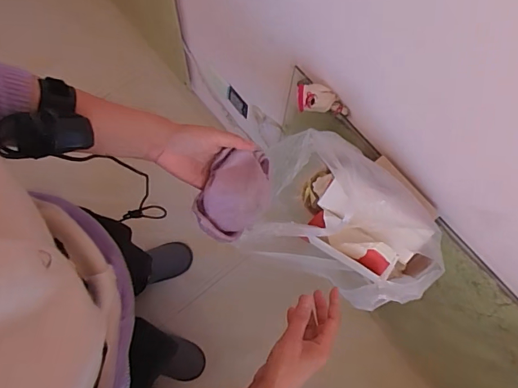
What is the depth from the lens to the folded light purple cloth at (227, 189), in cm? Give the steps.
Edges: (230, 148), (230, 242)
True span across the line of sight ≈ 12.7 cm
Span in pixels = 242 - 148 = 94 px
Focal length ≈ 430 px
Distance = focal length × true span / span in pixels = 430 × 12.7 / 94 = 58.1 cm
